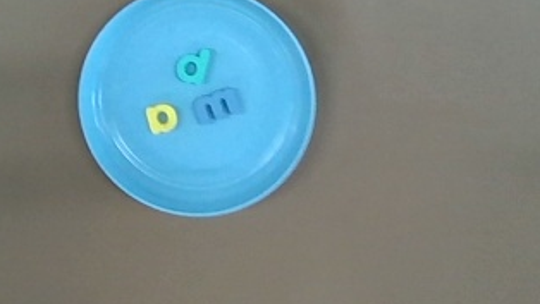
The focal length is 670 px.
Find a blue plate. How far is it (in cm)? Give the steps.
Position in the image: (198, 102)
Endpoints: (79, 100), (315, 100)
Size in the image = 315 - 79 = 236 px
Physical size: about 19.9 cm
Depth = focal length * physical size / size in the image = 670 * 19.9 / 236 = 56.5 cm
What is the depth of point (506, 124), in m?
0.58
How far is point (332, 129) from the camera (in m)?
0.58
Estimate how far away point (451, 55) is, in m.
0.57
